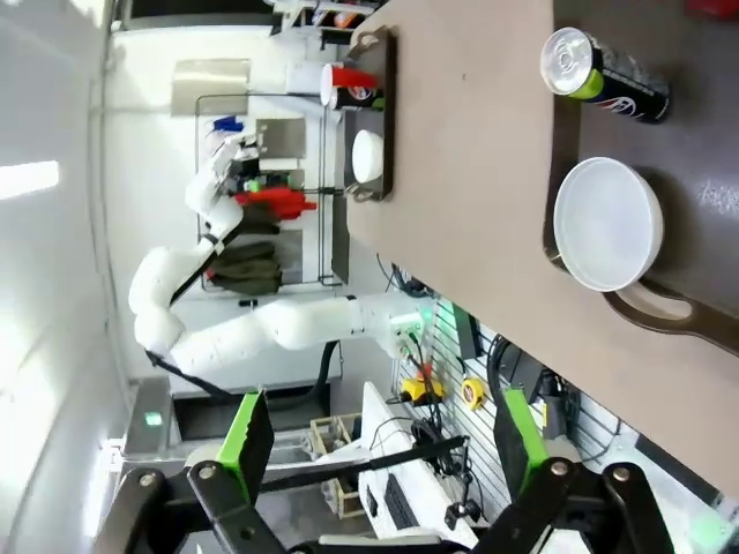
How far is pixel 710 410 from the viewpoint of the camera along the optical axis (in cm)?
25.9

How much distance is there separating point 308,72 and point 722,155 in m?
4.064

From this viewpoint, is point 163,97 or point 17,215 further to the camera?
point 163,97

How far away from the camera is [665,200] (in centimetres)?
29.5

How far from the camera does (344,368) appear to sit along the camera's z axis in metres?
4.588

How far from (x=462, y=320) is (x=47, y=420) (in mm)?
3065

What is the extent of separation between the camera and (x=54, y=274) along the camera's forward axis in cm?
257.0

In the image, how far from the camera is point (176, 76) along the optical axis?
3298 mm

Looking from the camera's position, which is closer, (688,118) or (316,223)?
(688,118)

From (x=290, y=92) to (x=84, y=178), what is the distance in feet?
6.840

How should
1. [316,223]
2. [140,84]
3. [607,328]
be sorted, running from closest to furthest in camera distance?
[607,328]
[140,84]
[316,223]

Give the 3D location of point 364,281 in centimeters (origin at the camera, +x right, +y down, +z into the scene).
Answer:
(-10.4, -4.9, 396.4)

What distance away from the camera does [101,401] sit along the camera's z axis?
320.8 centimetres

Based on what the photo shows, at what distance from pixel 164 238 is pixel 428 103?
381.0 centimetres

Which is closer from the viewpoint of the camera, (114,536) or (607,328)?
(114,536)

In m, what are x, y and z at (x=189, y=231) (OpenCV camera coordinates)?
(-1.838, -0.544, 3.863)

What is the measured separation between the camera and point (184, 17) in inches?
122.98

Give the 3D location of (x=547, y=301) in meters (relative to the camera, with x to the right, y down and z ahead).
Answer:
(0.202, 0.018, 0.462)

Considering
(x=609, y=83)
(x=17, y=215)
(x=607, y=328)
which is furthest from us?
(x=17, y=215)

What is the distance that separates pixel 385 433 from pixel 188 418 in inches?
168.24

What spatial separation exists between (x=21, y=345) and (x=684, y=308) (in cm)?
319.4

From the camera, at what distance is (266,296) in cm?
436.1

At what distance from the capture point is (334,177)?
4174 millimetres
